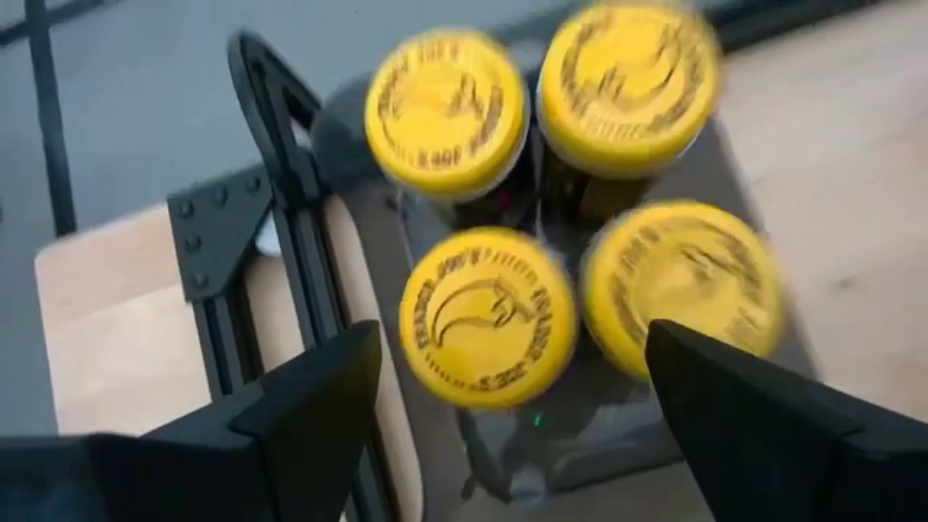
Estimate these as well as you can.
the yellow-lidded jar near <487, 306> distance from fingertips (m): 0.015
